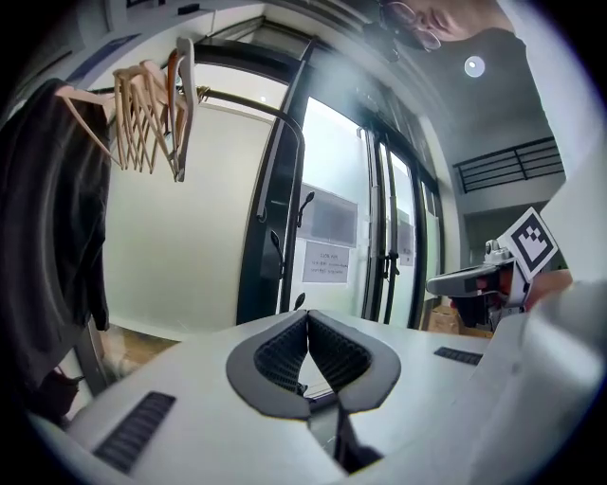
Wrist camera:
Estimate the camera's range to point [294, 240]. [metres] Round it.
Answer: 0.35 m
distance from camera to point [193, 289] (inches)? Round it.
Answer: 19 in
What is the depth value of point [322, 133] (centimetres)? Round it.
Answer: 84 cm
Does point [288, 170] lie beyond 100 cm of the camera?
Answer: no
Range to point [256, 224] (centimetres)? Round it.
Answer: 54 cm
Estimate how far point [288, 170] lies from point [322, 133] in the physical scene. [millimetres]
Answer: 465 mm
